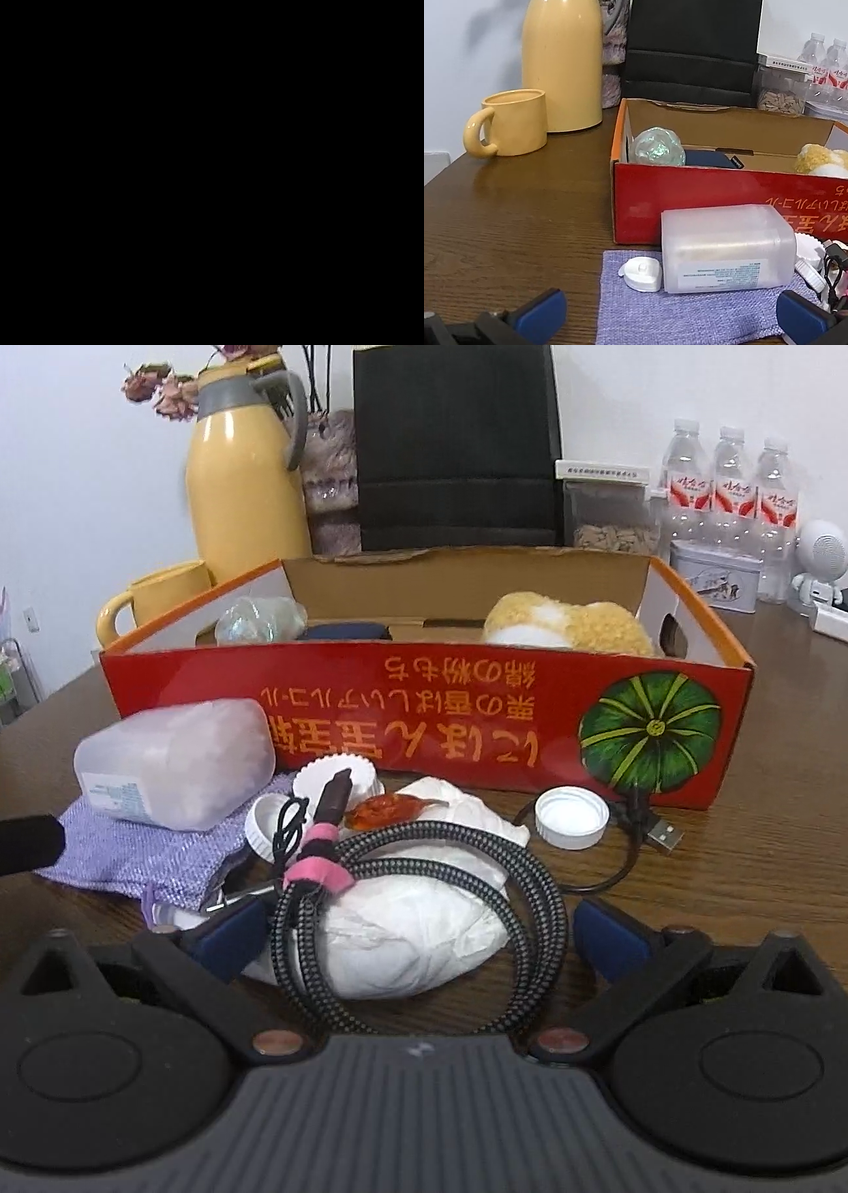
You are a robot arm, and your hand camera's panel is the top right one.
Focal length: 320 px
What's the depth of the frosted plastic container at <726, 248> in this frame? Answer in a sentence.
The estimated depth of the frosted plastic container at <726, 248> from the camera is 17.6 cm.
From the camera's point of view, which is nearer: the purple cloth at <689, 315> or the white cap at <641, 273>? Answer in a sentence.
Out of the purple cloth at <689, 315> and the white cap at <641, 273>, closest to the camera is the purple cloth.
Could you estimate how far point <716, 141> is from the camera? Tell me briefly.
The range from the camera to point <716, 141> is 45.3 cm.
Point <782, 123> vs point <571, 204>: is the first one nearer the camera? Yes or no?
no
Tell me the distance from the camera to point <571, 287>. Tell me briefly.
From the lens, point <571, 287> is about 21.2 cm away.
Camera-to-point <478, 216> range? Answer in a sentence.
The estimated depth of point <478, 216> from the camera is 29.1 cm.
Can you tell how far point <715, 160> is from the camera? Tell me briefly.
The depth of point <715, 160> is 35.3 cm.
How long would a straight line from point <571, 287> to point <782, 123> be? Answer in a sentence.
In the real scene, point <571, 287> and point <782, 123> are separated by 37.9 cm, point to point.
